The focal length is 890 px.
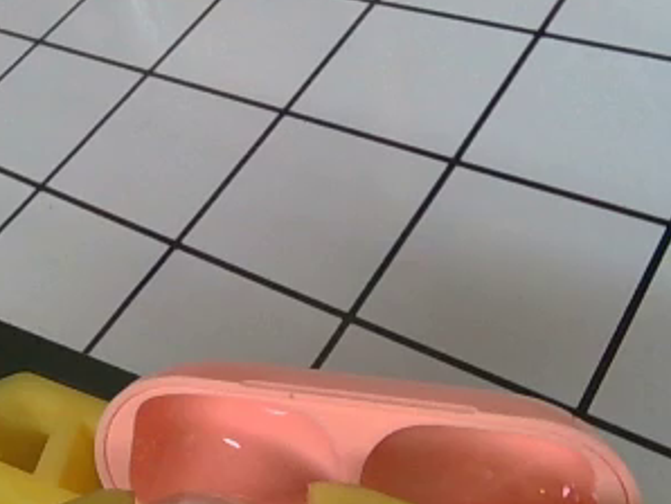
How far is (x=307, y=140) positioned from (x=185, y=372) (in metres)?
0.37

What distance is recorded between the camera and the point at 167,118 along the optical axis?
0.50m

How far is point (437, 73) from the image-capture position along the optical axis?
0.48 meters

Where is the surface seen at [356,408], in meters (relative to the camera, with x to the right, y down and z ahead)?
(0.002, 0.017, 0.101)

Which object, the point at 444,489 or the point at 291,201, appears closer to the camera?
the point at 444,489

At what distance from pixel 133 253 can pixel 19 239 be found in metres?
0.07

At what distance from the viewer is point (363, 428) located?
102 mm

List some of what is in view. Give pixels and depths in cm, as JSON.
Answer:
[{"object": "open lid", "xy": [383, 466], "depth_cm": 10.5}]

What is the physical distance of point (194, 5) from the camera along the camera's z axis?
562 mm

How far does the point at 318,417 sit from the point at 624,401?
0.899 ft

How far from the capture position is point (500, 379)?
0.36m

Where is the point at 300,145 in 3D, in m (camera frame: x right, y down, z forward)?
(-0.019, -0.056, 0.465)

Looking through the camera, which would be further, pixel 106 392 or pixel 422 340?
pixel 422 340

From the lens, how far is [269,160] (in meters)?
0.46

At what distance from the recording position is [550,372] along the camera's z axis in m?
0.36

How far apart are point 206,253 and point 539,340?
158 mm

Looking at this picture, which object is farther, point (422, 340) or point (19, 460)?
point (422, 340)

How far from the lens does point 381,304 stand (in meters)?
0.40
